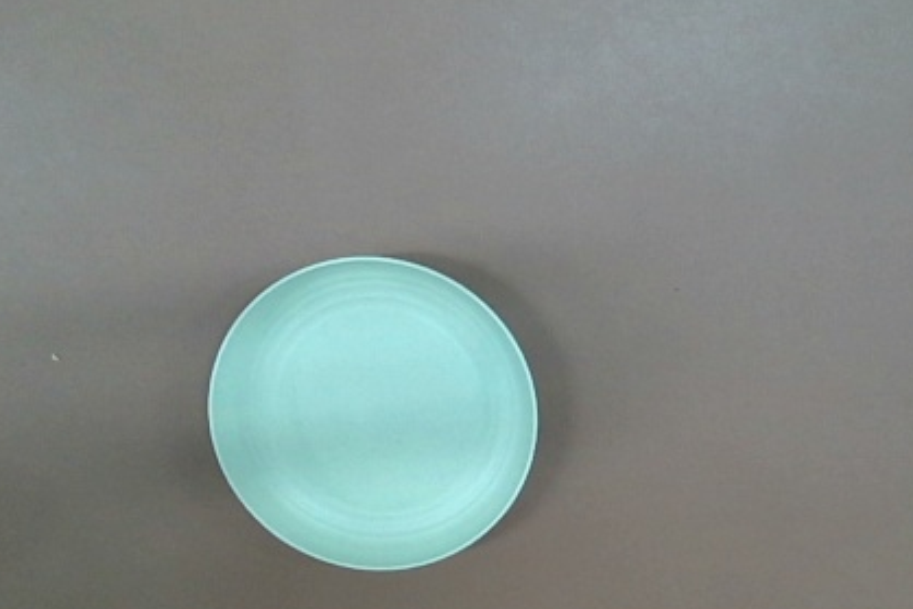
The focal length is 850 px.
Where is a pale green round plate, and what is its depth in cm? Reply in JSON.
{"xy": [372, 393], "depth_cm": 59.0}
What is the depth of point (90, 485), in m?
0.617
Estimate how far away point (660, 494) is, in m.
0.610
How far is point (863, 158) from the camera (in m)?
0.547
